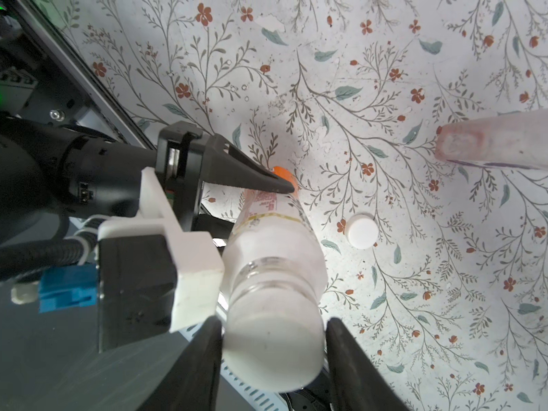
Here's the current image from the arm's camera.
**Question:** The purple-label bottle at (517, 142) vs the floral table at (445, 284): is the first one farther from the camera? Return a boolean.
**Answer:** False

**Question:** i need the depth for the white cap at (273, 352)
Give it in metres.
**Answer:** 0.088 m.

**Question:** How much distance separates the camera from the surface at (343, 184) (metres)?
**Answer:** 0.286 m.

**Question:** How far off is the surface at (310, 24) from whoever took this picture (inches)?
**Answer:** 9.8 in.

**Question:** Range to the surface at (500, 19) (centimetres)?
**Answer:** 25.4 cm.

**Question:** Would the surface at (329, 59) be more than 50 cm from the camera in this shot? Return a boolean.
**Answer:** False

